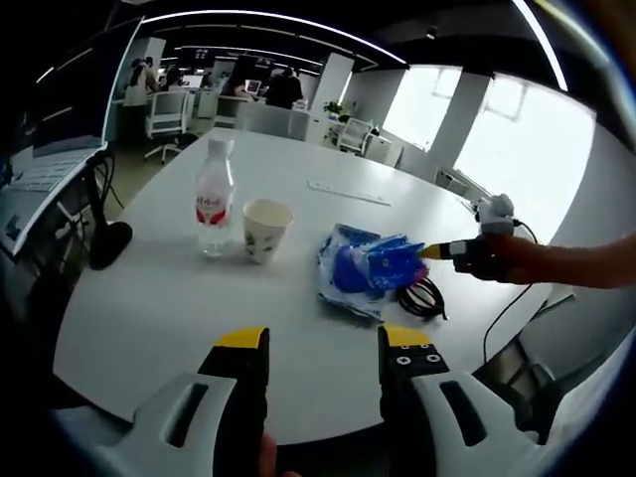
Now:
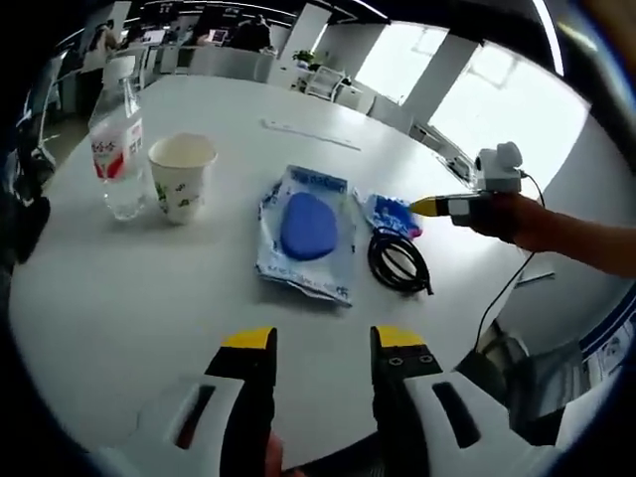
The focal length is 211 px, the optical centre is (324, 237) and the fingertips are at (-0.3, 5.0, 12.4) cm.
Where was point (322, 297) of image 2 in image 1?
[364, 315]
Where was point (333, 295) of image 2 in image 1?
[371, 315]
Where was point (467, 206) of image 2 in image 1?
[464, 247]
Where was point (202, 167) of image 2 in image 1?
[285, 227]
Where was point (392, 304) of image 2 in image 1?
[414, 326]
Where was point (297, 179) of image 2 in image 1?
[343, 234]
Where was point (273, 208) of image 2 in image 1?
[327, 256]
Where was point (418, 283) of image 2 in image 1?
[435, 310]
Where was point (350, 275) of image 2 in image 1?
[383, 303]
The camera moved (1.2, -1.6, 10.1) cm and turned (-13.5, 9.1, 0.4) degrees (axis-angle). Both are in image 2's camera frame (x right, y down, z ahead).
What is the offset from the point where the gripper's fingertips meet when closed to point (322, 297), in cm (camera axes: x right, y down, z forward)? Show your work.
Match in image 1: (364, 315)
Lens distortion: too large to triangulate
Estimated depth: about 19.1 cm
Right of the camera: about -0.2 cm
Down from the camera: about 5.6 cm
From the fingertips = (right, down, depth) - fingertips = (-0.2, 5.6, 19.1) - (-0.3, 5.0, 12.4) = (0.1, 0.6, 6.7) cm
Between the fingers? no
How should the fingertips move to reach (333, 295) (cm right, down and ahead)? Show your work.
Match in image 1: (371, 315)
Lens distortion: too large to triangulate
Estimated depth: about 19.7 cm
Right of the camera: about 0.9 cm
Down from the camera: about 5.6 cm
From the fingertips = (right, down, depth) - fingertips = (0.9, 5.6, 19.7) - (-0.3, 5.0, 12.4) = (1.2, 0.6, 7.3) cm
Between the fingers? no
